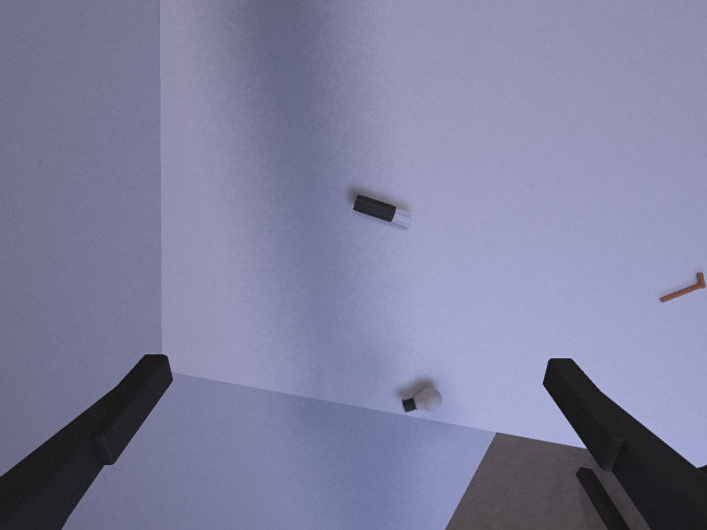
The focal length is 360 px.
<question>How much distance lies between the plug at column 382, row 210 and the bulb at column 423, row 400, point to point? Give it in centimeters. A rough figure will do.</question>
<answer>20 centimetres</answer>
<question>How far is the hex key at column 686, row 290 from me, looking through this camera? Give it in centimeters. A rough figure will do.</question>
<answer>33 centimetres</answer>
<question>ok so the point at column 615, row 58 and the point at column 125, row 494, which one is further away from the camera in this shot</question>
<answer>The point at column 125, row 494</answer>
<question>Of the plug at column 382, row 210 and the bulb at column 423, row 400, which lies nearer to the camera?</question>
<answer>The plug</answer>
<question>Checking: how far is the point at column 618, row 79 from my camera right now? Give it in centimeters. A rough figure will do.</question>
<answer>27 centimetres</answer>
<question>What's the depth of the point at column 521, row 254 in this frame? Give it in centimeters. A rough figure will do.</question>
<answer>33 centimetres</answer>
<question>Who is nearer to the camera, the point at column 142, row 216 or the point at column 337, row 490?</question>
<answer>The point at column 142, row 216</answer>
